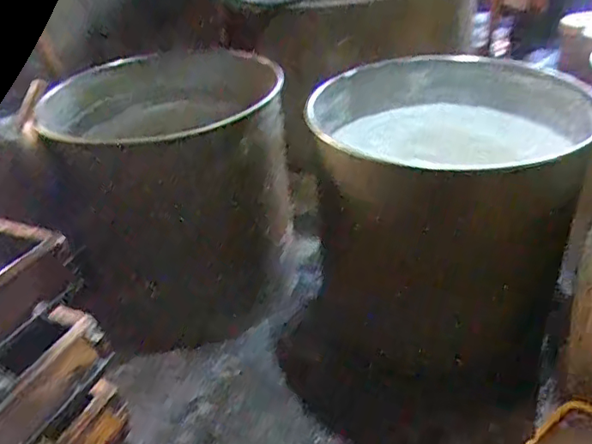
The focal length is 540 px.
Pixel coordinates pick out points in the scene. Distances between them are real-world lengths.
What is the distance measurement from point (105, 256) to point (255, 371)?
0.602 m

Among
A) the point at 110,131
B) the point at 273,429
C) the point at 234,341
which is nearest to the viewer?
the point at 273,429

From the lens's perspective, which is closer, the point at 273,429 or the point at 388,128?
the point at 273,429

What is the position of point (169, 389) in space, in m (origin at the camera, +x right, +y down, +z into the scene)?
(-0.400, 0.531, 1.721)

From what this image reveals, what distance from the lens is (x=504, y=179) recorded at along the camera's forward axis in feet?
4.913

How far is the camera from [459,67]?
1598mm

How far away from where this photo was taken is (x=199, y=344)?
1.805 meters

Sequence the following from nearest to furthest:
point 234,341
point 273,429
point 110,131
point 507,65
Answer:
1. point 507,65
2. point 273,429
3. point 234,341
4. point 110,131

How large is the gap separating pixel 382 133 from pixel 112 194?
87.9 centimetres

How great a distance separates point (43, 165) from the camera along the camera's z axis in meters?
1.616

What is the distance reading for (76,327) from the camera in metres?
0.681

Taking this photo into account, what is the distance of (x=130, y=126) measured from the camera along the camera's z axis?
204.7 centimetres

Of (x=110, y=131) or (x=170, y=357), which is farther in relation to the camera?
(x=110, y=131)

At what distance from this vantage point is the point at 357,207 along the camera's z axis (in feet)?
5.447

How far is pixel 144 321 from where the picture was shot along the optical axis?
6.007 feet

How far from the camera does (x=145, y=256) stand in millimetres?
1706

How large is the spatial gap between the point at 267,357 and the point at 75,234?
72.3 centimetres

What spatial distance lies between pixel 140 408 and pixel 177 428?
0.415ft

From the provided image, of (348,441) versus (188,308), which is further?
(188,308)

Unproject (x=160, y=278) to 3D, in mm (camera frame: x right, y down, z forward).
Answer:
(-435, 180, 1740)

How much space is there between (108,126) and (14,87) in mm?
565

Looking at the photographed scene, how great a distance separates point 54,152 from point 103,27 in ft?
2.735

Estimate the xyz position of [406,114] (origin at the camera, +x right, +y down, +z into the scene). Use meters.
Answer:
(0.349, -0.341, 1.721)
